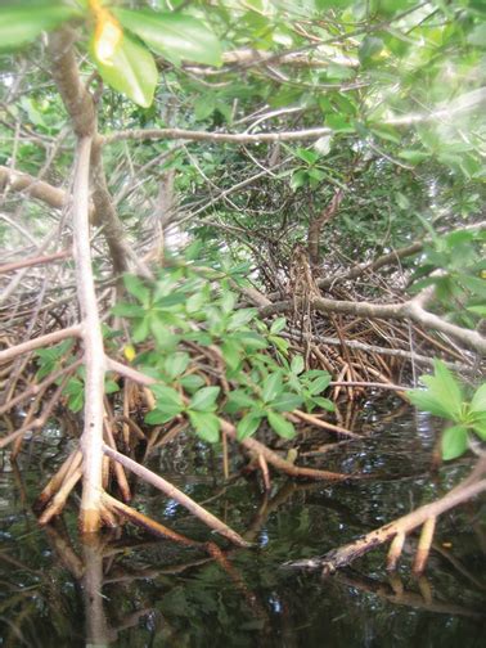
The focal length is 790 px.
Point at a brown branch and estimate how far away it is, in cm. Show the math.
Position in the image: (91, 346)
Edges: (84, 138), (91, 531)
Span in pixels = √((91 − 84)² + (531 − 138)²) = 393 px
Physical span ≈ 111.4 cm
Distance = focal length × physical span ÷ span in pixels = 790 × 111.4 ÷ 393 = 223.9 cm
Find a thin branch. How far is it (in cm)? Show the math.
Position in the image: (217, 135)
Edges: (102, 138), (331, 133)
Span in pixels = √((331 − 102)² + (138 − 133)²) = 229 px
Physical span ≈ 79.0 cm
Distance = focal length × physical span ÷ span in pixels = 790 × 79.0 ÷ 229 = 272.5 cm
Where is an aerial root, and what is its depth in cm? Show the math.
Position in the image: (176, 496)
Edges: (104, 445), (248, 545)
Span in pixels = √((248 − 104)² + (545 − 445)²) = 175 px
Physical span ≈ 49.0 cm
Distance = focal length × physical span ÷ span in pixels = 790 × 49.0 ÷ 175 = 221.2 cm
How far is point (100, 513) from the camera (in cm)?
220.2
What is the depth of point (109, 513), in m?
2.21
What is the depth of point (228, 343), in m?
2.34
